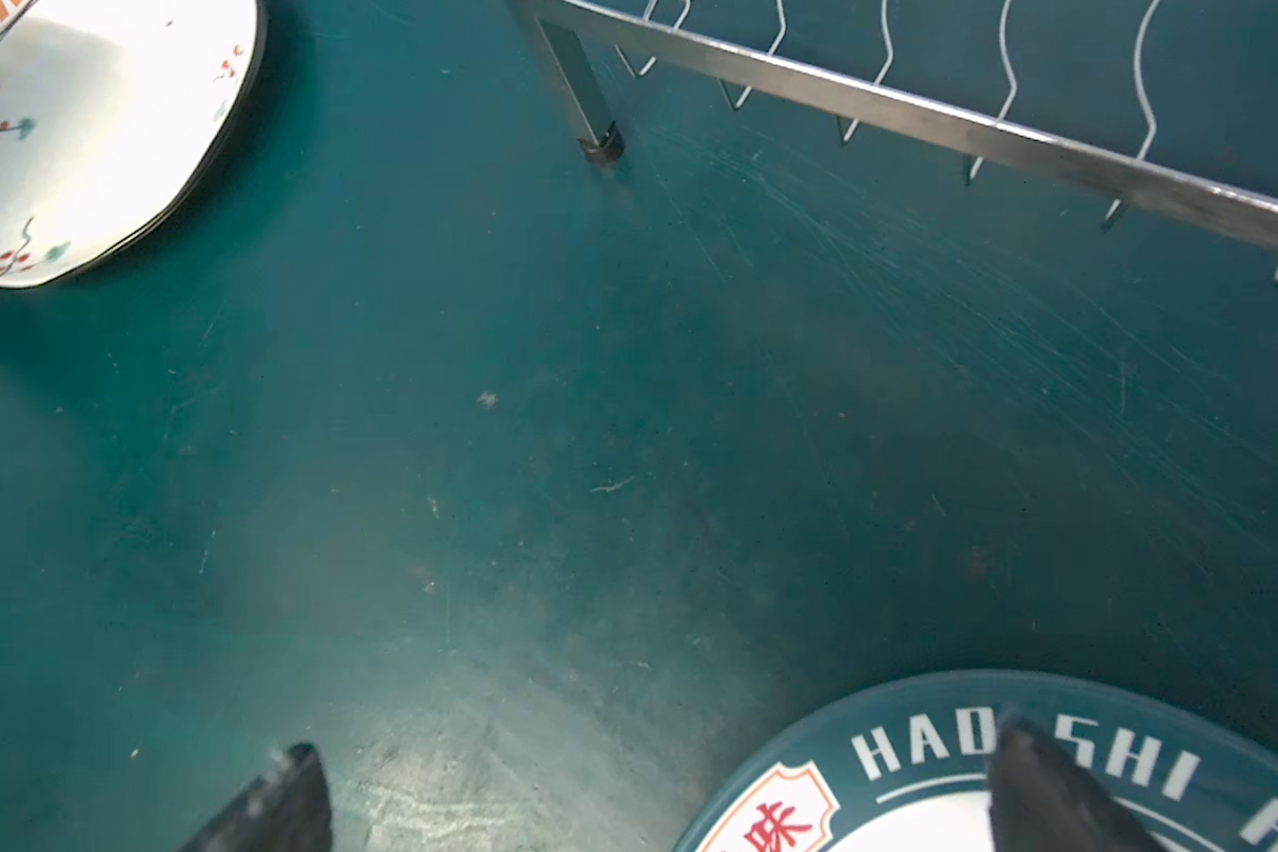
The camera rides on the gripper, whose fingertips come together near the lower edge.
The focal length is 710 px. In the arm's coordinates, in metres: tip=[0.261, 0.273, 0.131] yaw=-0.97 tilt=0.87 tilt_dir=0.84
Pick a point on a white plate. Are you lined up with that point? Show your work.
White plate: at (90, 114)
Going straight down, the gripper lands at: (754, 733)
Error right in the image ≈ -0.332 m
Error up in the image ≈ 0.267 m
Image right, in the arm's axes = (cos(yaw), sin(yaw)) = (cos(-0.97), sin(-0.97)) = (0.565, -0.825)
Image up, in the arm's axes = (-sin(yaw), cos(yaw)) = (0.825, 0.565)
Move = error right * image right + error up * image up = -0.332 * (0.565, -0.825) + 0.267 * (0.825, 0.565) = (0.033, 0.425) m
Goal = tip + move = (0.261, 0.273) + (0.033, 0.425) = (0.294, 0.698) m
Length of the move = sqrt(0.033^2 + 0.425^2) = 0.426 m
Lined up (within 0.02 m)? 0.426 >= 0.02, so no
